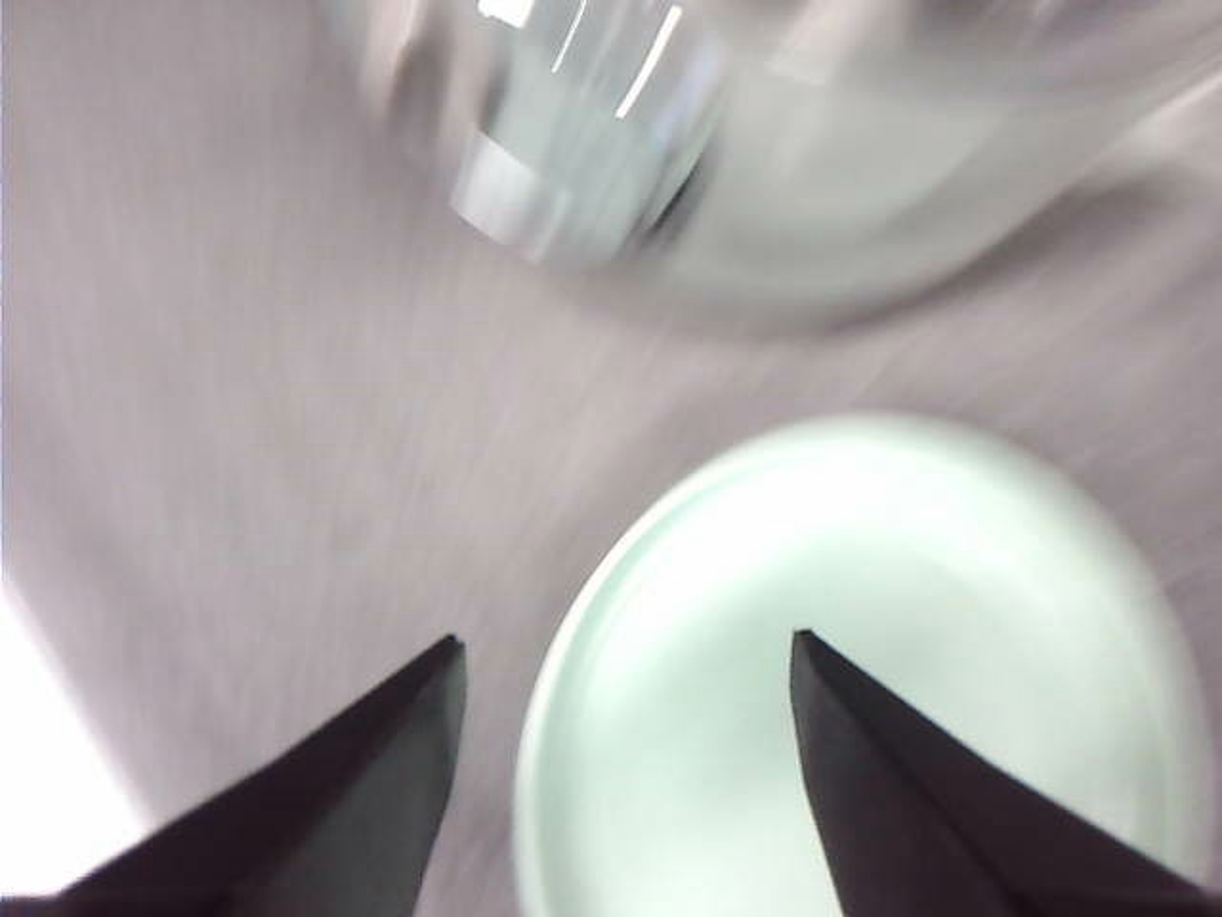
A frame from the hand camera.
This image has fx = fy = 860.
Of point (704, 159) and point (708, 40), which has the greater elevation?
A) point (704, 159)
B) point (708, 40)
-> B
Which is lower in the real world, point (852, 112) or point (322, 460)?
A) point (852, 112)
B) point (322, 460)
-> B
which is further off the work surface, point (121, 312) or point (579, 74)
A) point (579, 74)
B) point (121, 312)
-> A
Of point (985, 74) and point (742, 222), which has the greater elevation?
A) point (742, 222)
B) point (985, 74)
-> B
